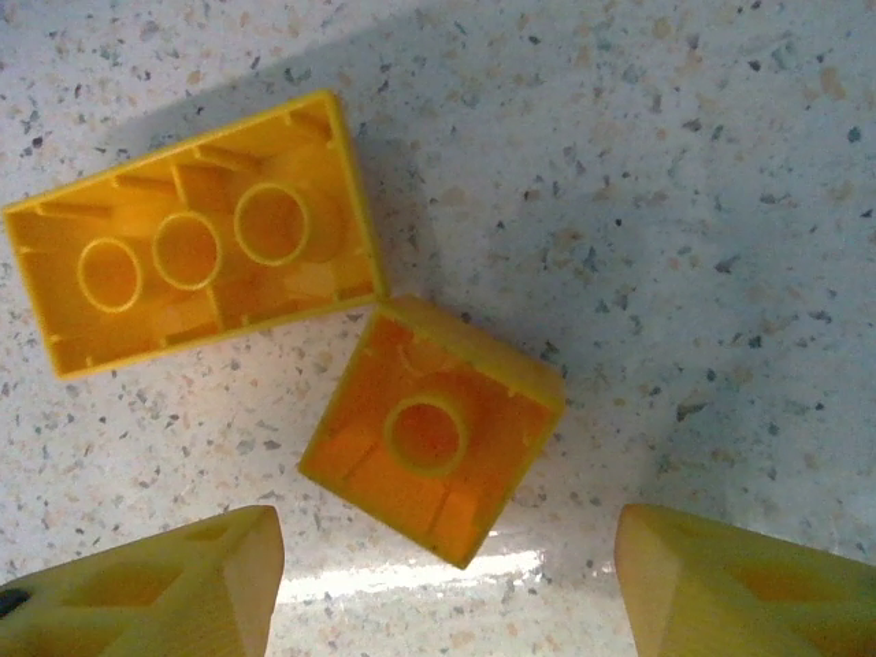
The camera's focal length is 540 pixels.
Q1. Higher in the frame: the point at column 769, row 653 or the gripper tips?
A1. In the frame, the gripper tips appear higher than the point at column 769, row 653.

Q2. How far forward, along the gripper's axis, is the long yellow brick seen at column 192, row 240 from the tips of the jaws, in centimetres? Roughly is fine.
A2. Roughly 2 centimetres ahead of the tips.

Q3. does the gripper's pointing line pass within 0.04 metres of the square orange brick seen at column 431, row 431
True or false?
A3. true

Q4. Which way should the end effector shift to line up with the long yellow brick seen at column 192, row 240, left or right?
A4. My answer: left.

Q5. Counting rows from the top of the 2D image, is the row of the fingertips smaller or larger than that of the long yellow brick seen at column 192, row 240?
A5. The row number is larger for the fingertips.

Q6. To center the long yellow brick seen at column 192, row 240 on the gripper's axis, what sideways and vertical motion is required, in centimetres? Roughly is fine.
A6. Move 4 centimetres to the left and 5 centimetres up.

